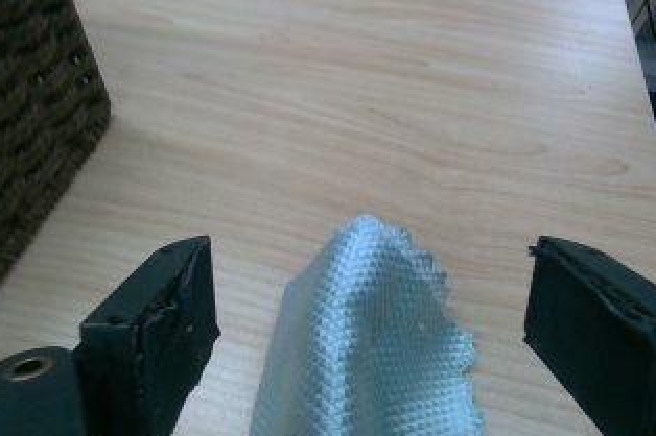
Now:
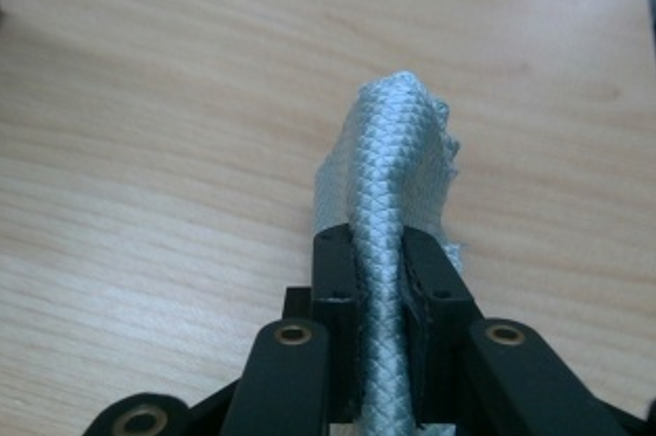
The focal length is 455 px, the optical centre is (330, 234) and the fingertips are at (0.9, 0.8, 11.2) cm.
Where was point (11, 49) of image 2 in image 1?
[119, 144]
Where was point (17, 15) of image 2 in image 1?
[123, 118]
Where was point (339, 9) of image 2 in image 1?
[381, 104]
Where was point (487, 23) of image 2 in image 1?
[508, 112]
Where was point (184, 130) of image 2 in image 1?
[259, 207]
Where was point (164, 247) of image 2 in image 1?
[248, 304]
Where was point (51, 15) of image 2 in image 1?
[148, 117]
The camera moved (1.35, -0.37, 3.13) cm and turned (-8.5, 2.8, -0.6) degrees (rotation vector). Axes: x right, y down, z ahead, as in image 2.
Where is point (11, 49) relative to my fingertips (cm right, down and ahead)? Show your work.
Same point in image 1: (119, 144)
Lens distortion: small
Corrected for the turn = (119, 144) rotated by (8.5, -2.8, 0.6) degrees = (83, 65)
Disparity in x = 83 - 11 = 72 px
Pixels from centre = 83 - 330 = -247 px
Depth = (focal length · move right - pixels from centre · move ahead) / disparity = (455 · 1.35 - (-247) · 3.13) / 72 = (614.25 - (-773.11)) / 72 = 1387.36 / 72 = 19.3 cm
Right of the camera ≈ -13.7 cm
Down from the camera ≈ -8.0 cm
From the fingertips = (right, down, depth) - fingertips = (-13.7, -8.0, 19.3) - (0.9, 0.8, 11.2) = (-14.6, -8.8, 8.1) cm
Between the fingers? no
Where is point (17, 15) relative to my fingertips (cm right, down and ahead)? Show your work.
Same point in image 1: (123, 118)
Lens distortion: small
Corrected for the turn = (123, 118) rotated by (8.5, -2.8, 0.6) degrees = (85, 36)
Disparity in x = 85 - 17 = 68 px
Pixels from centre = 85 - 330 = -245 px
Depth = (focal length · move right - pixels from centre · move ahead) / disparity = (455 · 1.35 - (-245) · 3.13) / 68 = (614.25 - (-766.85)) / 68 = 1381.1 / 68 = 20.3 cm
Right of the camera ≈ -14.1 cm
Down from the camera ≈ -9.9 cm
From the fingertips = (right, down, depth) - fingertips = (-14.1, -9.9, 20.3) - (0.9, 0.8, 11.2) = (-15.0, -10.7, 9.1) cm
Between the fingers? no
